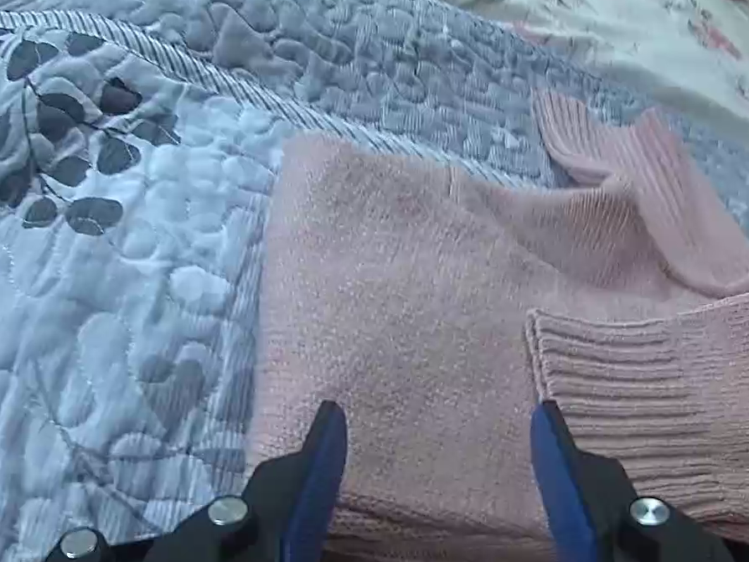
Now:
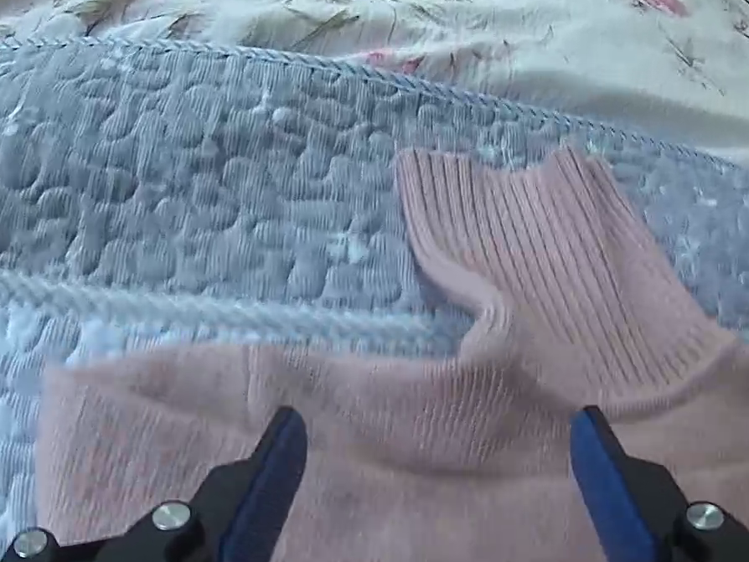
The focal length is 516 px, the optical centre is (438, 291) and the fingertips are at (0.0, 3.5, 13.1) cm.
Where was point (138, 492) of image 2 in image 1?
[376, 215]
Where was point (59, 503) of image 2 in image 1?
[309, 206]
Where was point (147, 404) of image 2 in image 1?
[385, 166]
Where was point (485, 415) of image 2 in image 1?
[612, 243]
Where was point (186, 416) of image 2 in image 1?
[416, 178]
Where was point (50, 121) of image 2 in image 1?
out of view
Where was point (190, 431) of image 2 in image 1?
[419, 188]
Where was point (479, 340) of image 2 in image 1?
[613, 183]
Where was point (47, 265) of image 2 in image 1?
[278, 87]
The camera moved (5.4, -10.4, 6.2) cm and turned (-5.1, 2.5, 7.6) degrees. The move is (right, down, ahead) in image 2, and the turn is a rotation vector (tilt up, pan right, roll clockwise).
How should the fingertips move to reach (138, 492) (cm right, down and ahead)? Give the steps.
Match in image 1: (376, 215)
Lens distortion: too large to triangulate
Depth by eye ≈ 13.1 cm
Right of the camera ≈ -9.3 cm
Down from the camera ≈ 6.2 cm
From the fingertips = (right, down, depth) - fingertips = (-9.3, 6.2, 13.1) - (0.0, 3.5, 13.1) = (-9.3, 2.7, 0.0) cm
Between the fingers? no
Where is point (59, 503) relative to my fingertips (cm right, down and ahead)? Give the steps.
Match in image 1: (309, 206)
Lens distortion: too large to triangulate
Depth by eye ≈ 11.9 cm
Right of the camera ≈ -11.9 cm
Down from the camera ≈ 6.7 cm
From the fingertips = (right, down, depth) - fingertips = (-11.9, 6.7, 11.9) - (0.0, 3.5, 13.1) = (-11.9, 3.2, -1.2) cm
Between the fingers? no
